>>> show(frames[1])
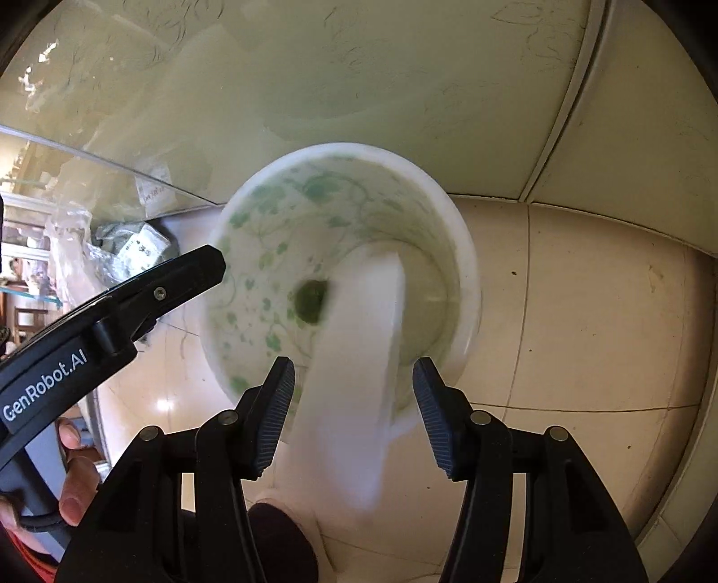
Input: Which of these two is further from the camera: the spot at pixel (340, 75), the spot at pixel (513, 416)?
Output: the spot at pixel (513, 416)
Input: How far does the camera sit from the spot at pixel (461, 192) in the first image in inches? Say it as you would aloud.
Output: six inches
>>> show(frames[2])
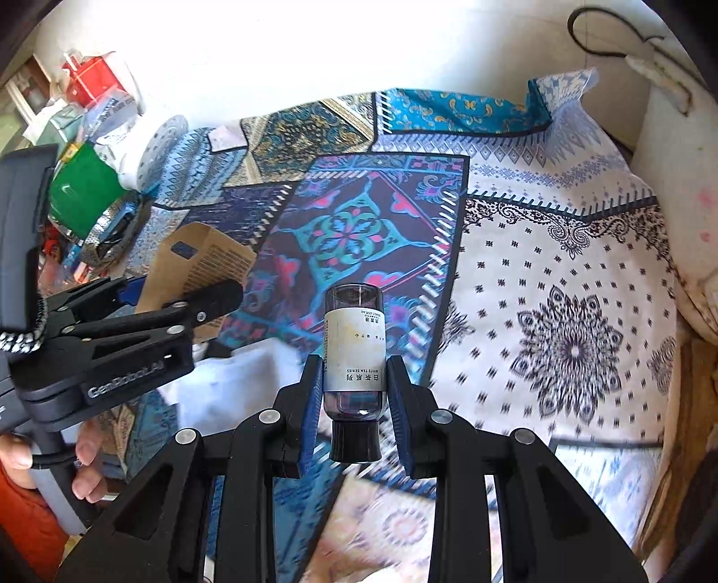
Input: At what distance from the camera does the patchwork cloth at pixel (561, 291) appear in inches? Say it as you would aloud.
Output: seven inches
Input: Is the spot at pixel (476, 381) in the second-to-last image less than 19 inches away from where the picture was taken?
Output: yes
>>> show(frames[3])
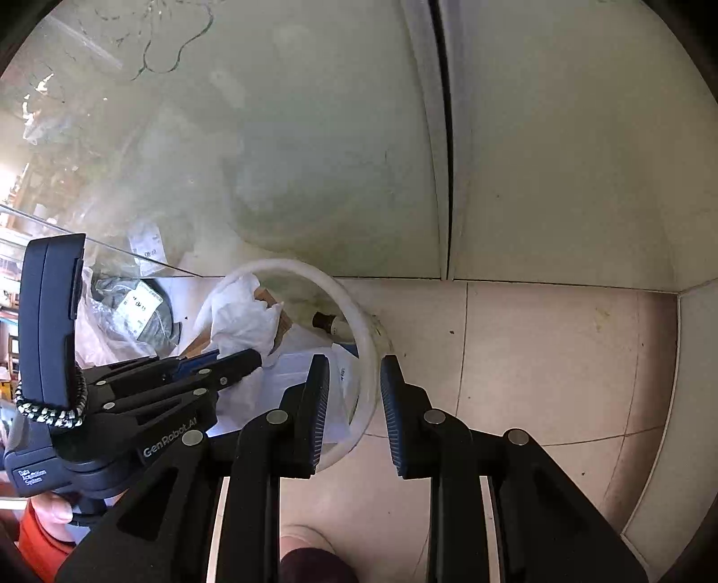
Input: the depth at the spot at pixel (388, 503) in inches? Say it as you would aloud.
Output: twelve inches
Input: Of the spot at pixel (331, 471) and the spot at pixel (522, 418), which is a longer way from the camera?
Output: the spot at pixel (331, 471)
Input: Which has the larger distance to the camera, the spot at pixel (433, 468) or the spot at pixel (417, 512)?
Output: the spot at pixel (417, 512)
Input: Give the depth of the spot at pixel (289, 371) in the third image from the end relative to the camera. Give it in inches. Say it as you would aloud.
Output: four inches
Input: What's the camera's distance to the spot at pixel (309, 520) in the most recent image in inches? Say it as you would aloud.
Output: thirteen inches
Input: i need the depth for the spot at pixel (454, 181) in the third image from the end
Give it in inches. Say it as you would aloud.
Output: six inches
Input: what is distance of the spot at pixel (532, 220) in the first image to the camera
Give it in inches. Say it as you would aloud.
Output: seven inches
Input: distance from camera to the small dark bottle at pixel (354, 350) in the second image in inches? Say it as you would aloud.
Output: four inches
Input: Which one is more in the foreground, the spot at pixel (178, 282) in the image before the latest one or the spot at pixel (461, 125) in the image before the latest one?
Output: the spot at pixel (178, 282) in the image before the latest one
